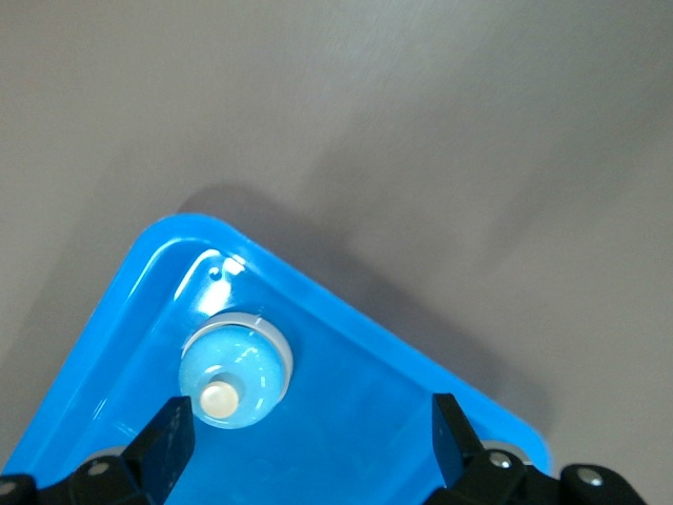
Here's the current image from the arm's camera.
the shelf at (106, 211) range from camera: not in frame
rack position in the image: not in the image
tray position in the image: (347, 317)
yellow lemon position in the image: yellow lemon not visible
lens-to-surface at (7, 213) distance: 23.3 centimetres
